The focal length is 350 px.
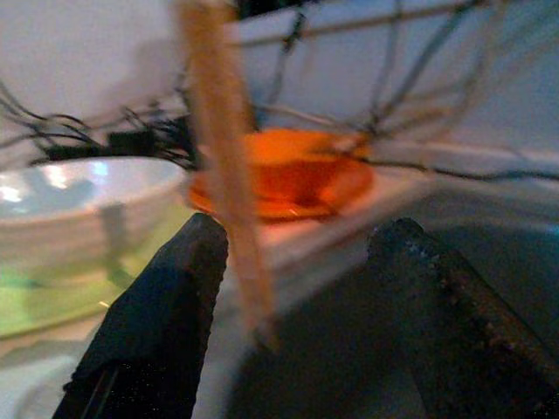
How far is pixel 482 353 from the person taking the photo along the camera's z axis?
60 millimetres

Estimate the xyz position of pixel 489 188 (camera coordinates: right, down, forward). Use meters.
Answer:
(0.235, -0.019, 0.388)

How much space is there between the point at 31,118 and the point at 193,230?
74.4cm

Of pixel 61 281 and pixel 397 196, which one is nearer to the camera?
pixel 61 281

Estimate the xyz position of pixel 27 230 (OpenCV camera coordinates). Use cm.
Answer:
(-13.3, 1.3, 18.5)

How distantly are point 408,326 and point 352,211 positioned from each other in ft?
0.963

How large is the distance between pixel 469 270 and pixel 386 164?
0.437m

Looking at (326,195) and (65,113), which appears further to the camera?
(65,113)

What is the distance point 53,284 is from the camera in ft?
0.784

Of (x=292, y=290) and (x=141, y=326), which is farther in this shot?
(x=292, y=290)

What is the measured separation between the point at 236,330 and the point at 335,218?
180mm

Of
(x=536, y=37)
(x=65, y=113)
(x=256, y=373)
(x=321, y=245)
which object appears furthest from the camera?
(x=65, y=113)

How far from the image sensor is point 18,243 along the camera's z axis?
191 mm

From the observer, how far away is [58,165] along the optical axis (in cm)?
31.3

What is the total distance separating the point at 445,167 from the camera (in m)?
0.442

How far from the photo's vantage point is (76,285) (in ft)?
0.788

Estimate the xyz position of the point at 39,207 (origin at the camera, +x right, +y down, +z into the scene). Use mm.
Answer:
(-201, 1, 295)

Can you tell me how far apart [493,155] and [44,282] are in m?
0.459

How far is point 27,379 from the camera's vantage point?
0.179 metres

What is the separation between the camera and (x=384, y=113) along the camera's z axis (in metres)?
0.481

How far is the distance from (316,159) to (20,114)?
24.46 inches

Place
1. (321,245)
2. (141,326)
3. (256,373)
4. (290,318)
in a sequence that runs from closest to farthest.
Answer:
(141,326), (256,373), (290,318), (321,245)

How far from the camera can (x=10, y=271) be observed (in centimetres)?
21.2
